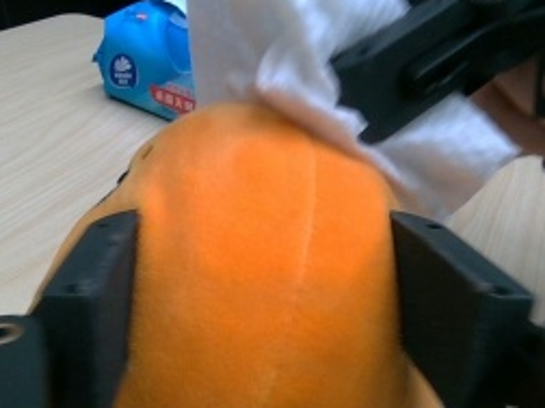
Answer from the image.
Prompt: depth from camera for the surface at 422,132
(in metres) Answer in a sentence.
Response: The surface at 422,132 sits 0.119 meters from the camera.

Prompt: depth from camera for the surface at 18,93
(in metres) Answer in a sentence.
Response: The surface at 18,93 sits 0.392 meters from the camera.

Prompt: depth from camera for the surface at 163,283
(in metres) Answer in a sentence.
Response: The surface at 163,283 sits 0.082 meters from the camera.

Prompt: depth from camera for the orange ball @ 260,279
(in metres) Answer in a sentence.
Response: The orange ball @ 260,279 sits 0.081 meters from the camera.

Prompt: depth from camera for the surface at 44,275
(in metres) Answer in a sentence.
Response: The surface at 44,275 sits 0.229 meters from the camera.

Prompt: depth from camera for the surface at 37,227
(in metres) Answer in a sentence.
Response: The surface at 37,227 sits 0.258 meters from the camera.

